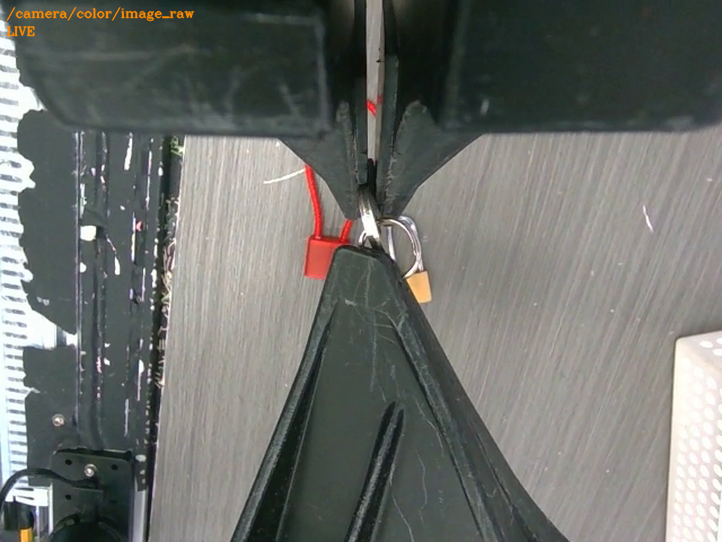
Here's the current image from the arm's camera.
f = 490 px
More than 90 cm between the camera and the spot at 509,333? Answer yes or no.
no
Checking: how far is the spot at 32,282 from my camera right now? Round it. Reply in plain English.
The spot at 32,282 has a depth from the camera of 39 cm.
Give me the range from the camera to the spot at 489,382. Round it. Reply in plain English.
The distance between the lens and the spot at 489,382 is 44 cm.
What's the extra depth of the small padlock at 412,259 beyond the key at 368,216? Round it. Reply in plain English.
Taking the key at 368,216 as the reference, the small padlock at 412,259 is farther away by 28 cm.
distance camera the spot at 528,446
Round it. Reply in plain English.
Seen from the camera, the spot at 528,446 lies at a depth of 46 cm.
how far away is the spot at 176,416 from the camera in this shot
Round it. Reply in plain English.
The distance from the camera to the spot at 176,416 is 44 cm.
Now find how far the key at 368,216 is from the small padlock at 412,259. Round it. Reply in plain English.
In the real scene, the small padlock at 412,259 and the key at 368,216 are separated by 28 cm, point to point.
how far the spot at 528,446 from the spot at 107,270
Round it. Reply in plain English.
The segment joining the spot at 528,446 and the spot at 107,270 has a length of 41 cm.
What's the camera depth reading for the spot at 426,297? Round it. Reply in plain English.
The distance from the camera to the spot at 426,297 is 40 cm.
